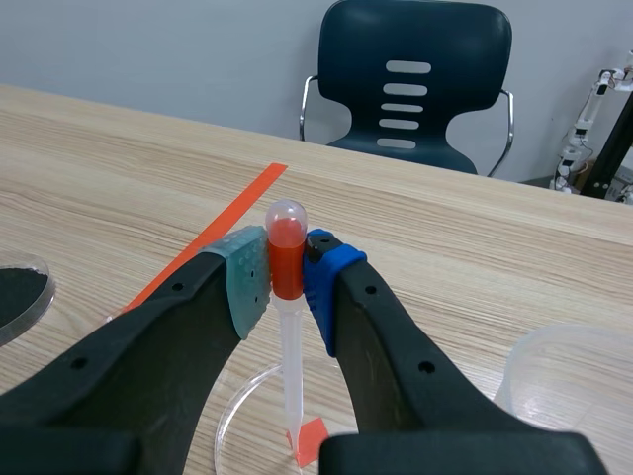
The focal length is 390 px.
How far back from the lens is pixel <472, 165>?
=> 1021mm
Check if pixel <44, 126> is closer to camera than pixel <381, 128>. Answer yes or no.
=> yes
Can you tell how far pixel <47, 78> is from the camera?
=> 873mm
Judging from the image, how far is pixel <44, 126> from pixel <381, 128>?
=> 801mm
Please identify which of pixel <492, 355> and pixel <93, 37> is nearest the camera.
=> pixel <492, 355>
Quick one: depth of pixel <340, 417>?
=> 214mm
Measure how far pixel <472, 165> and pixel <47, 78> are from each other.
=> 1050mm
